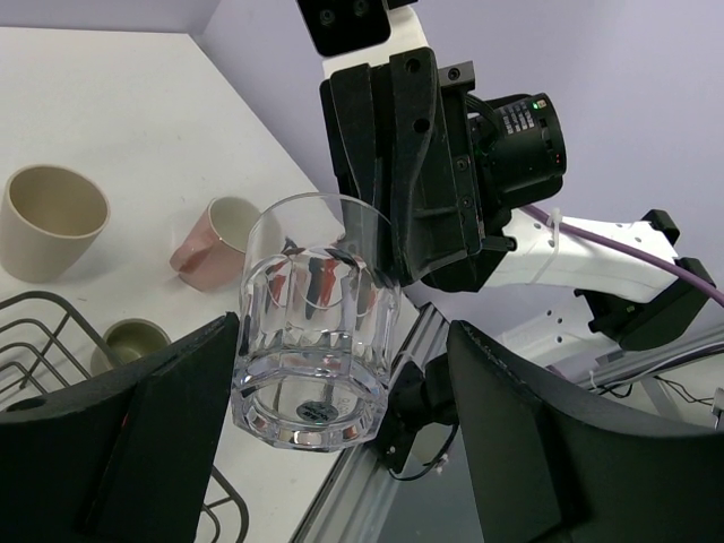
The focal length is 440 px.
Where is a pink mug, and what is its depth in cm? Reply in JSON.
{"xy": [209, 259], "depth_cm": 50.6}
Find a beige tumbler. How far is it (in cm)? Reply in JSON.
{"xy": [53, 214], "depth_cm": 43.0}
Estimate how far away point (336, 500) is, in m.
0.55
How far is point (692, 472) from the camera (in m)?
0.04
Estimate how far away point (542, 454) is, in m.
0.07
